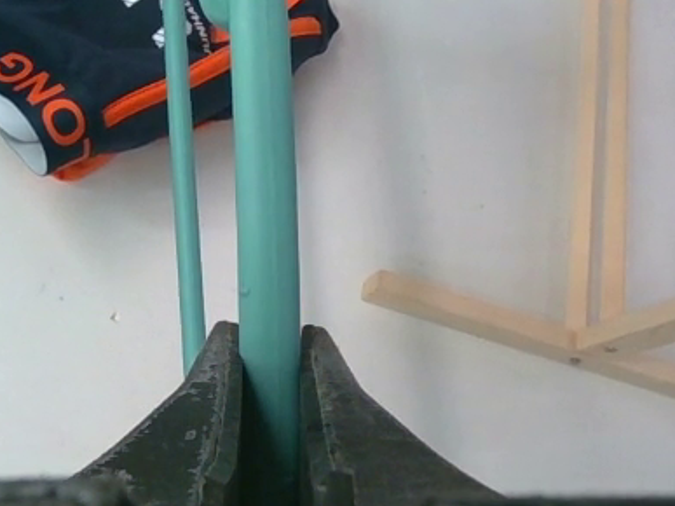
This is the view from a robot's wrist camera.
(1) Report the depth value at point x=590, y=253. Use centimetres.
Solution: Roughly 48.9 centimetres from the viewpoint.
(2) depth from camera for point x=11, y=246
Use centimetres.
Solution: Maybe 36.5 centimetres.
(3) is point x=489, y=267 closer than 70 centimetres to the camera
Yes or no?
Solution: Yes.
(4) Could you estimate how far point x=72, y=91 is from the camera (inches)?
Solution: It's about 12.3 inches away.
